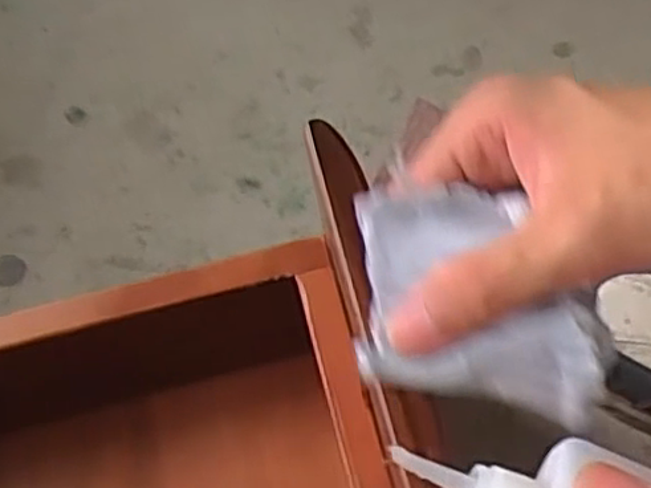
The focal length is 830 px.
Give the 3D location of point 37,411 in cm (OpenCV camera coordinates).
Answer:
(-13.6, 7.9, 39.7)

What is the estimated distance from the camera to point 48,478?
1.247ft

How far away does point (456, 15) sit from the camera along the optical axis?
1.887ft

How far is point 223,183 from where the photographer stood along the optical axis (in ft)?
1.678

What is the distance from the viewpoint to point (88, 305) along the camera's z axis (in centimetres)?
32.0

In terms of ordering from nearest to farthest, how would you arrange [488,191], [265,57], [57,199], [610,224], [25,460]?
[610,224]
[488,191]
[25,460]
[57,199]
[265,57]

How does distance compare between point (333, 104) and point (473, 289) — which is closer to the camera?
point (473, 289)

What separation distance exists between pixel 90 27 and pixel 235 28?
0.097 m

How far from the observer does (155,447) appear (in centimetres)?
37.7

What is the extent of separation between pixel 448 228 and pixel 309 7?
0.366 metres

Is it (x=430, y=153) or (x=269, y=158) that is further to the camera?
(x=269, y=158)

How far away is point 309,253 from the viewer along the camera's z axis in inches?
12.61

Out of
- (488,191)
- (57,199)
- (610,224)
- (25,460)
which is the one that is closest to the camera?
(610,224)

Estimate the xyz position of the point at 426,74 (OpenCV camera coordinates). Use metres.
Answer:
(0.067, -0.112, 0.551)

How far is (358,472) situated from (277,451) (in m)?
0.084

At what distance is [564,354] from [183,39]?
0.400m

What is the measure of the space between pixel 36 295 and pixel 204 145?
13.7cm

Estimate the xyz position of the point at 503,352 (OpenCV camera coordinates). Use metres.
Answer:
(0.051, 0.031, 0.240)

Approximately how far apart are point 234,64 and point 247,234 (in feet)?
0.422

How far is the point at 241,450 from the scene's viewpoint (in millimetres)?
372

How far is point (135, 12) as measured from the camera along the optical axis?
1.888ft

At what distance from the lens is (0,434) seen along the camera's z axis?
0.395m

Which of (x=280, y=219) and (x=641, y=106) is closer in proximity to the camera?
(x=641, y=106)
